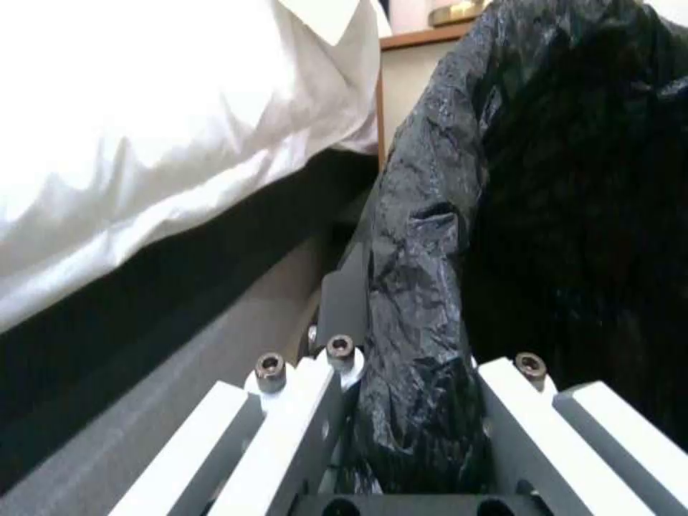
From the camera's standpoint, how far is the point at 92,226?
10.73 inches

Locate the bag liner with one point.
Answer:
(422, 288)

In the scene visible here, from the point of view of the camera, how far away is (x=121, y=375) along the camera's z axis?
1.142 ft

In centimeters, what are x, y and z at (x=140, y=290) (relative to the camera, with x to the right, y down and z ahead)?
(-20.8, 2.2, 34.9)

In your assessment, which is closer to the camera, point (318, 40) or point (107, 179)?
point (107, 179)

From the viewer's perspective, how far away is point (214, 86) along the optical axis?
35.8 centimetres

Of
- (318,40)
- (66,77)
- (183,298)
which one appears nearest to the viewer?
(66,77)

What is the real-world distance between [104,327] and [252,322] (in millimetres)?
246

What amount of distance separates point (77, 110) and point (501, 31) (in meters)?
0.285

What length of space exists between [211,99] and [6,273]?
0.656 ft

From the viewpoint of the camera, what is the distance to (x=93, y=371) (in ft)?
1.055

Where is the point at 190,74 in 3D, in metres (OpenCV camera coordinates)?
(-0.150, -0.135, 0.335)

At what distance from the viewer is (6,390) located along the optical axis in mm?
264

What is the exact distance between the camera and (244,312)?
527 millimetres

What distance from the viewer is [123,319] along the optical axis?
1.117 feet

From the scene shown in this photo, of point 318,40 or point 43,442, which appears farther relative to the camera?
point 318,40

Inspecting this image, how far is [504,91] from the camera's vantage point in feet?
0.431

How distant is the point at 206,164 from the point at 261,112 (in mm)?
89
